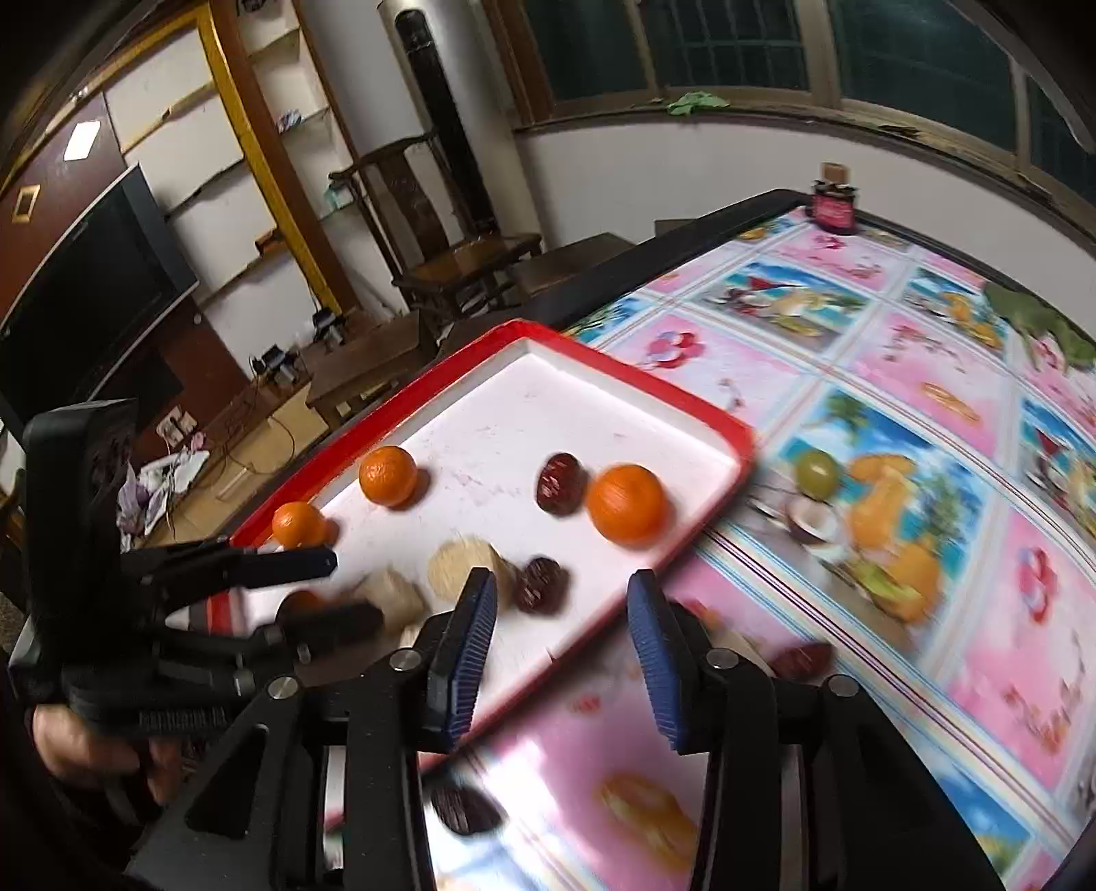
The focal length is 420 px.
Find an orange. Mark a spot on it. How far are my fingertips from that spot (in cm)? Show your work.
Where the fingertips would meet: pixel (563, 587), depth ≈ 12.9 cm
Orange: pixel (625, 499), depth ≈ 17.6 cm
Forward = object depth - fingertip depth = 17.6 - 12.9 = 4.7 cm
Right of the fingertips ≈ 2.7 cm
Down from the fingertips ≈ -2.5 cm
Total distance = sqrt(forward^2 + right^2 + down^2) = sqrt(4.7^2 + 2.7^2 + (-2.5)^2) = 6.0 cm
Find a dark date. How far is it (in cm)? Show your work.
Pixel: (561, 484)
Opposite edges: (554, 515), (567, 454)
Size in pixels = sqrt((567 - 554)^2 + (515 - 454)^2) = 62 px
Actual size ≈ 3.1 cm
Depth = focal length * actual size / size in pixels = 420 * 3.1 / 62 = 21.0 cm
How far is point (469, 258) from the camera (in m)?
1.362
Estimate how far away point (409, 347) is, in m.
1.018
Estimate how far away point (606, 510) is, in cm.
17.9
